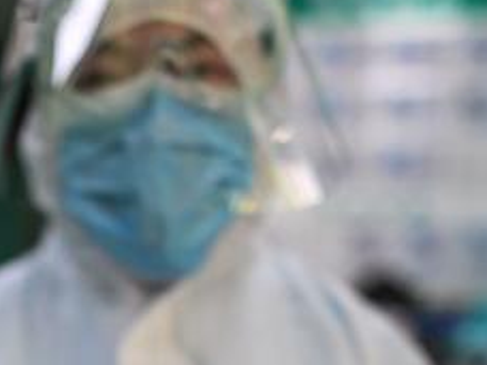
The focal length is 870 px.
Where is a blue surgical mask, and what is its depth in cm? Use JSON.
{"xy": [154, 180], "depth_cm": 59.4}
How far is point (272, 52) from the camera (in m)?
0.627
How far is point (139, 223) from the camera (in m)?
0.602
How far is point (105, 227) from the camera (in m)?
0.617
